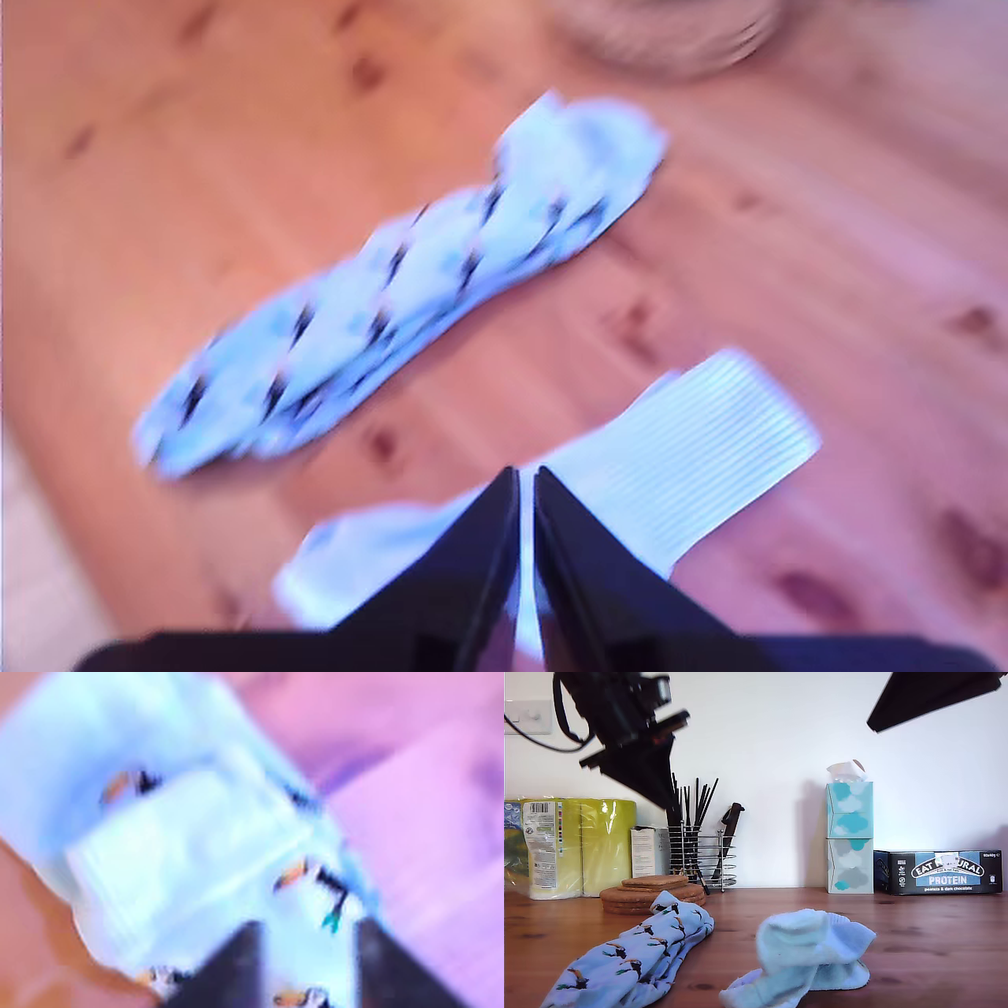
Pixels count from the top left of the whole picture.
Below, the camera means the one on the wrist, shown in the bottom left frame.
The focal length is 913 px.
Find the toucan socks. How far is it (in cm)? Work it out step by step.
Location: (205, 901)
Opposite edges: (150, 987), (344, 844)
Apparent size = √((344 − 150)² + (987 − 844)²) = 241 px
True size ≈ 7.4 cm
Depth = focal length × true size / apparent size = 913 × 7.4 / 241 = 28.0 cm
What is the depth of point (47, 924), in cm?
28.0
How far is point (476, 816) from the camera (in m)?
0.303
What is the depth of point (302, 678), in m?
0.306
